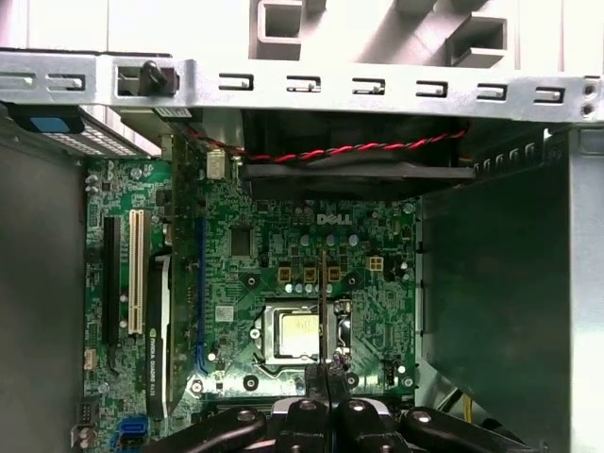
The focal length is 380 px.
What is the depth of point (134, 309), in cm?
25.6
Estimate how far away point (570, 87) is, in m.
0.131
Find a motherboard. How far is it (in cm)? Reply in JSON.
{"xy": [221, 290], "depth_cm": 27.5}
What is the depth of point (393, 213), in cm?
28.6
